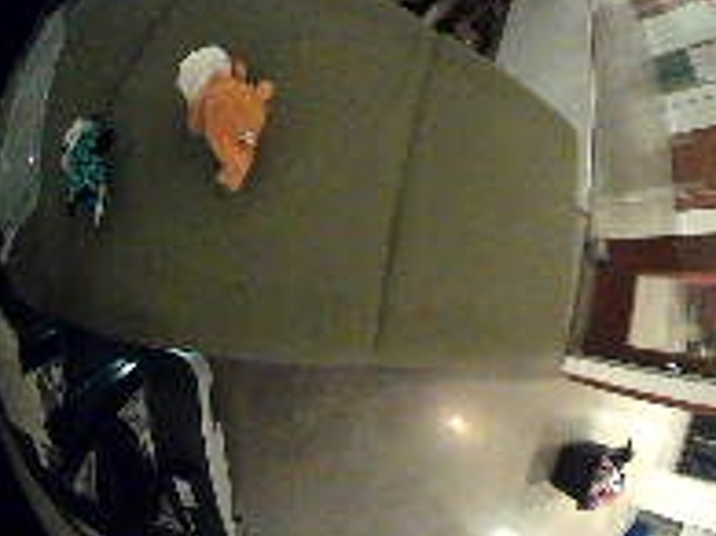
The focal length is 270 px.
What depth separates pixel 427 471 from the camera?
1.000 m

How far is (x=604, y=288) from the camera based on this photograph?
1.196 m

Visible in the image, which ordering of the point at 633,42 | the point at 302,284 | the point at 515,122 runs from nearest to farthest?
the point at 302,284
the point at 515,122
the point at 633,42

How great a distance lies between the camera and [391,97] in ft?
1.565

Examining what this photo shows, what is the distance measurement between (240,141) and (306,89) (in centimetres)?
16.5

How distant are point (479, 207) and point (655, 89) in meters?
2.116

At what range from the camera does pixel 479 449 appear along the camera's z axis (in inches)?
42.16

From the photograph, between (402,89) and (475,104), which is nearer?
(402,89)

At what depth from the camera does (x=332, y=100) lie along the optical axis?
0.448 m

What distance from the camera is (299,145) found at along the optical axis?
0.438m

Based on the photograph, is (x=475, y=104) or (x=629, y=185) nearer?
(x=475, y=104)

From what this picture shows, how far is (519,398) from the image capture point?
113.9cm

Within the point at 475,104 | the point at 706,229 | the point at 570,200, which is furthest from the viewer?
the point at 706,229

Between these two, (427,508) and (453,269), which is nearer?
(453,269)

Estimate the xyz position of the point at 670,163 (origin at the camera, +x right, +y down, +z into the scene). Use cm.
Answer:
(177.4, -68.8, 83.9)

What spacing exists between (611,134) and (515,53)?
7.579 feet

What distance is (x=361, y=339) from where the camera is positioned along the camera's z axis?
47.6 centimetres

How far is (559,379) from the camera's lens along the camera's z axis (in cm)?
122.6

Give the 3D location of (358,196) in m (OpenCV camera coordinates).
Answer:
(-0.004, -0.119, 0.468)

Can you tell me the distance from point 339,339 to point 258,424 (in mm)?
624

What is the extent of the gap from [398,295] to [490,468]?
1.265 meters

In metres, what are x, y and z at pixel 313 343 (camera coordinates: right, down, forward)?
(-0.075, 0.119, 0.454)

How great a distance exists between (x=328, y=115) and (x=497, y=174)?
15.04 inches
